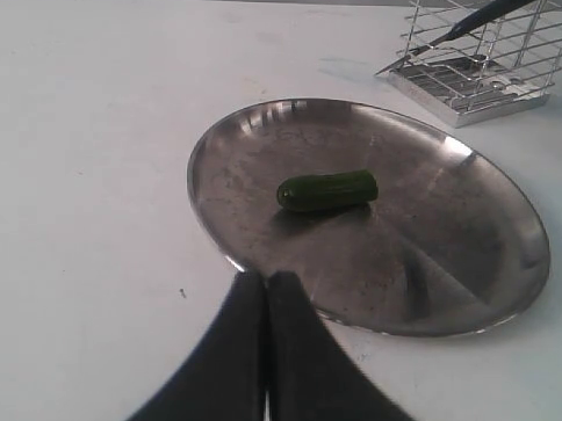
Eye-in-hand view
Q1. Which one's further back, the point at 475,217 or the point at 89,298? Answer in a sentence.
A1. When the point at 475,217 and the point at 89,298 are compared by camera distance, the farther is the point at 475,217.

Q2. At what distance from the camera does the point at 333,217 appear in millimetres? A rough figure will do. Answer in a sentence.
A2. The point at 333,217 has a depth from the camera of 409 mm.

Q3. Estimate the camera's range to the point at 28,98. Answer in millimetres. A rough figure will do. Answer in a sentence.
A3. The image puts the point at 28,98 at a depth of 462 mm.

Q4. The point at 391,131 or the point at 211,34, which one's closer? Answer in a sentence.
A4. Of the point at 211,34 and the point at 391,131, nearest the camera position is the point at 391,131.

